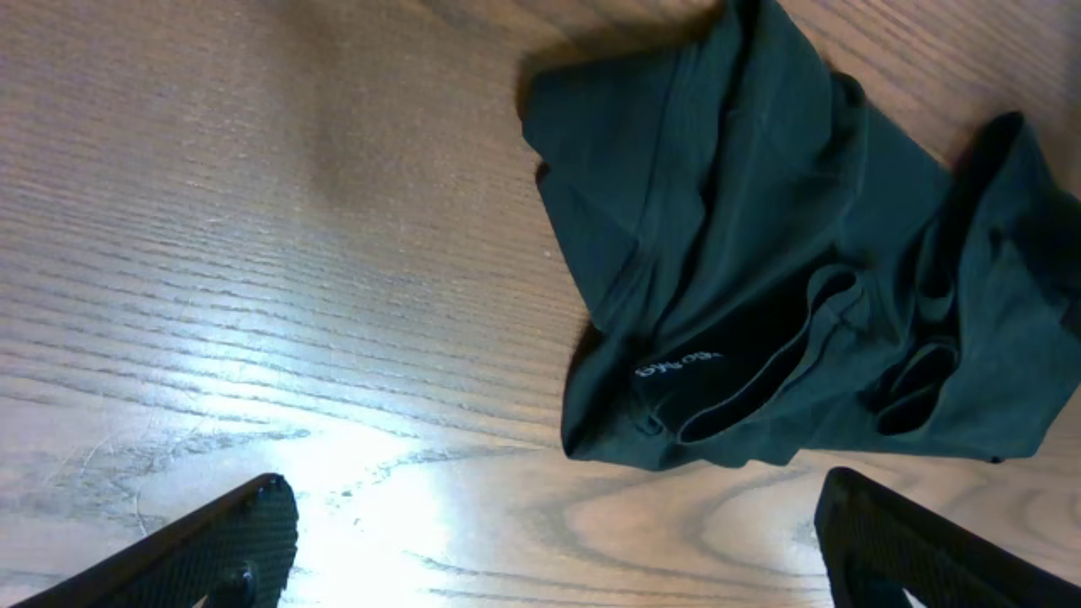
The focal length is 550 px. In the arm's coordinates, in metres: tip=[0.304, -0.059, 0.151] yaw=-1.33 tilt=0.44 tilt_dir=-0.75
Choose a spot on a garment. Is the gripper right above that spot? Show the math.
Garment: pixel (831, 287)
Going straight down, the gripper lands at: (408, 304)
Error right in the image ≈ 0.223 m
Error up in the image ≈ -0.001 m
Image right, in the arm's axes = (cos(yaw), sin(yaw)) = (cos(-1.33), sin(-1.33)) = (0.238, -0.971)
Image up, in the arm's axes = (-sin(yaw), cos(yaw)) = (0.971, 0.238)
Move = error right * image right + error up * image up = 0.223 * (0.238, -0.971) + (-0.001) * (0.971, 0.238) = (0.052, -0.217) m
Target = tip + move = (0.304, -0.059) + (0.052, -0.217) = (0.356, -0.276) m
Length of the move = sqrt(0.052^2 + (-0.217)^2) = 0.223 m
Lined up (within 0.02 m)? 0.223 >= 0.02, so no
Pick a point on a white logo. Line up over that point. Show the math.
White logo: pixel (659, 369)
Going straight down, the gripper lands at: (408, 304)
Error right in the image ≈ 0.122 m
Error up in the image ≈ -0.039 m
Image right, in the arm's axes = (cos(yaw), sin(yaw)) = (cos(-1.33), sin(-1.33)) = (0.238, -0.971)
Image up, in the arm's axes = (-sin(yaw), cos(yaw)) = (0.971, 0.238)
Move = error right * image right + error up * image up = 0.122 * (0.238, -0.971) + (-0.039) * (0.971, 0.238) = (-0.009, -0.128) m
Target = tip + move = (0.304, -0.059) + (-0.009, -0.128) = (0.295, -0.187) m
Length of the move = sqrt((-0.009)^2 + (-0.128)^2) = 0.128 m
Lined up before moving (within 0.02 m)? 0.128 >= 0.02, so no
